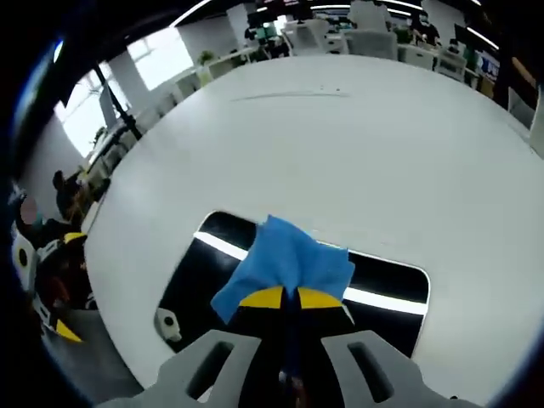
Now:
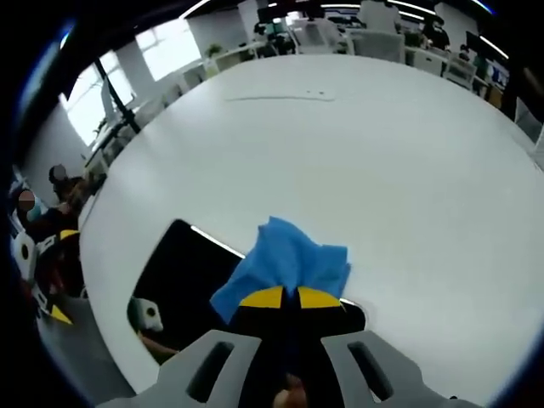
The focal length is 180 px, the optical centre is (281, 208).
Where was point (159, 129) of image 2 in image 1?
[160, 134]
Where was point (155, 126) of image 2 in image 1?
[157, 131]
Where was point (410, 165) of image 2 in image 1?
[422, 149]
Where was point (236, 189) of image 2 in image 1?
[269, 178]
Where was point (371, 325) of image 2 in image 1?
[425, 286]
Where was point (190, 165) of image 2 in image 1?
[208, 161]
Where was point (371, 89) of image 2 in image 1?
[372, 85]
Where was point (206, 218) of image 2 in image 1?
[241, 209]
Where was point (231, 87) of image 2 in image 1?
[232, 90]
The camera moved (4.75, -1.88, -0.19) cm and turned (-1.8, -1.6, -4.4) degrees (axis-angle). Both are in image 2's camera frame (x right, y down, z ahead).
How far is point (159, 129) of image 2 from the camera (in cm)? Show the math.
Same point in image 1: (160, 134)
Lens distortion: too large to triangulate
Estimated depth ≈ 44.3 cm
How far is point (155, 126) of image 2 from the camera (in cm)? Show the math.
Same point in image 1: (157, 131)
Lens distortion: too large to triangulate
Estimated depth ≈ 48.6 cm
